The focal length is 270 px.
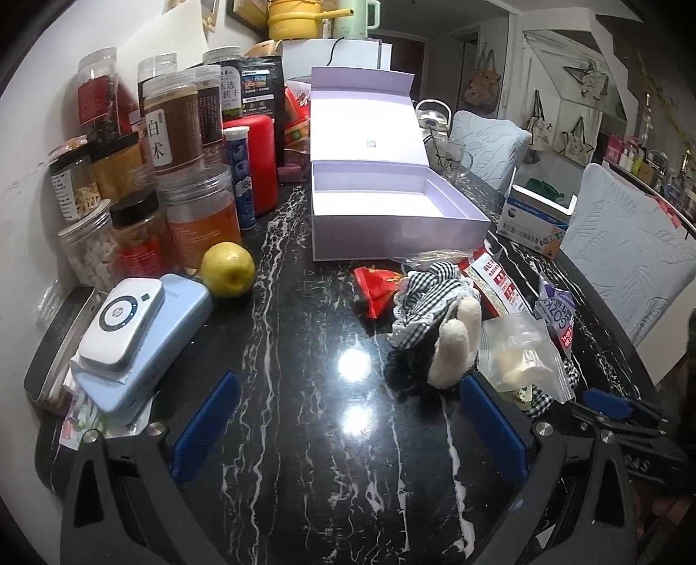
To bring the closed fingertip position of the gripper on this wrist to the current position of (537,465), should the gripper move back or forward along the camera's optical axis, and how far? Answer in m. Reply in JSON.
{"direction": "back", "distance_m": 0.085}

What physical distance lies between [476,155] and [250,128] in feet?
2.49

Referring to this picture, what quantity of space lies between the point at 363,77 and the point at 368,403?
23.70 inches

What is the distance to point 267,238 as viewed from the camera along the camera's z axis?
1.115 ft

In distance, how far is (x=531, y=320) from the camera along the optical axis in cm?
16.7

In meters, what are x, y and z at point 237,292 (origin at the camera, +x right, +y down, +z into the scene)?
(-0.101, -0.001, 0.233)

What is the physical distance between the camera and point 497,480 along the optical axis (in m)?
0.13

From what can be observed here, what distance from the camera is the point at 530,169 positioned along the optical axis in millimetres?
1694

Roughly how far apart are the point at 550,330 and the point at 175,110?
1.329 feet

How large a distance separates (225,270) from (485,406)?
21.9 cm

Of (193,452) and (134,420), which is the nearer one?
(193,452)

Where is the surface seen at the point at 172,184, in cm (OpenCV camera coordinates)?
(-17.3, -10.9, 20.7)

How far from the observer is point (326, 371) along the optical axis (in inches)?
7.91

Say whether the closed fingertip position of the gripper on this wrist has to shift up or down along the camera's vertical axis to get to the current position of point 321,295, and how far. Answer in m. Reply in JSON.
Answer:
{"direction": "up", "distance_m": 0.033}

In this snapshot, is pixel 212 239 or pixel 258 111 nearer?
pixel 212 239

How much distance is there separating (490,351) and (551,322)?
95 millimetres

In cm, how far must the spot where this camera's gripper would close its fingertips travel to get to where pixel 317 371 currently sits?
7.8

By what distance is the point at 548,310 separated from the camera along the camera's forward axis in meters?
0.19

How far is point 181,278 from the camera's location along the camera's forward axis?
8.96 inches

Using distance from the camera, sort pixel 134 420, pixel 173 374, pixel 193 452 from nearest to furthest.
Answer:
pixel 193 452
pixel 134 420
pixel 173 374

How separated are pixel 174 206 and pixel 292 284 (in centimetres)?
15.0

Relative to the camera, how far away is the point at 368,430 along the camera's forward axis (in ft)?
0.55

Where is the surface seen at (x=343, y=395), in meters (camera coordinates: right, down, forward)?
(-0.002, 0.075, 0.186)

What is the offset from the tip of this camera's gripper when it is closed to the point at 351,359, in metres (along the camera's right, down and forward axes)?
(0.004, 0.018, 0.079)

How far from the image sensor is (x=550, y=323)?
7.54 inches

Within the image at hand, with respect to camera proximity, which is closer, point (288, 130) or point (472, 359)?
point (472, 359)

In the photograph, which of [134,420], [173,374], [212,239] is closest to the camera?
[134,420]
